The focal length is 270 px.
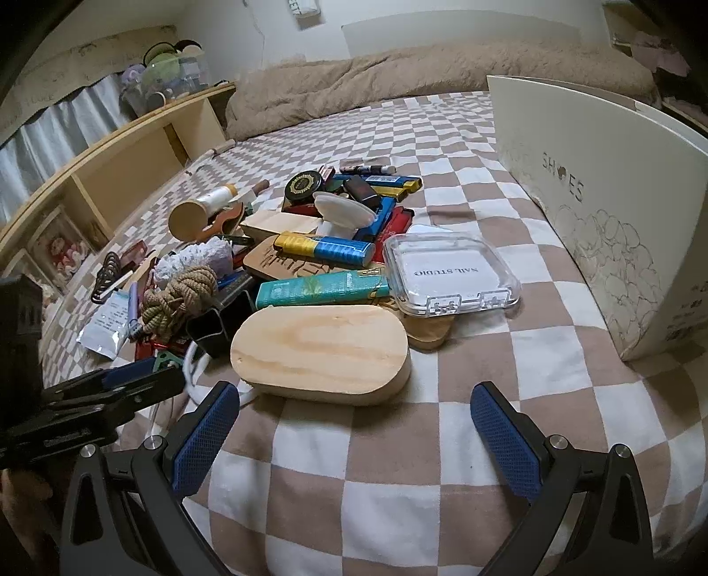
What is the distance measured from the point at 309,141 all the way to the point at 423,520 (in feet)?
2.432

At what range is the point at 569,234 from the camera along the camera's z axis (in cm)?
14.6

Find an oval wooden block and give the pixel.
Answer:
(320,349)

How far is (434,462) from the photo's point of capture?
0.094 m

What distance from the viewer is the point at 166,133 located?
2.766 feet

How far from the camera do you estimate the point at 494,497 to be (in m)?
0.076

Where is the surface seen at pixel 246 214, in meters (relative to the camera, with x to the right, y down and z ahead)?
(-0.163, -0.134, 0.367)

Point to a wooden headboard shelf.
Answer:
[115, 163]

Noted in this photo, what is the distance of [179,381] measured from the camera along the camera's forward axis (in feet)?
0.492

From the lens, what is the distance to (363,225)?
21.1 cm

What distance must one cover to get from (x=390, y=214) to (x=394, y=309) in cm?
12.5

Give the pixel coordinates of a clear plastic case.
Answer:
(449, 275)

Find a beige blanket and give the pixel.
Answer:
(398, 71)

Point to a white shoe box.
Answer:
(597,199)

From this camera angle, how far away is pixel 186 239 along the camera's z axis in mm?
369

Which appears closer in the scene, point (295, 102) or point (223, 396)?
point (223, 396)

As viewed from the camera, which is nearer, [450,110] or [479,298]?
[479,298]

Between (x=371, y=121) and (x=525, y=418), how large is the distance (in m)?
0.704

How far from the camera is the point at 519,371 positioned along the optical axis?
109 mm

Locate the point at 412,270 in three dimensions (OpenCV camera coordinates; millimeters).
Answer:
(33, -20, 157)

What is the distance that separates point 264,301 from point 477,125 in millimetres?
500

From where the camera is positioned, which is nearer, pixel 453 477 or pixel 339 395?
pixel 453 477
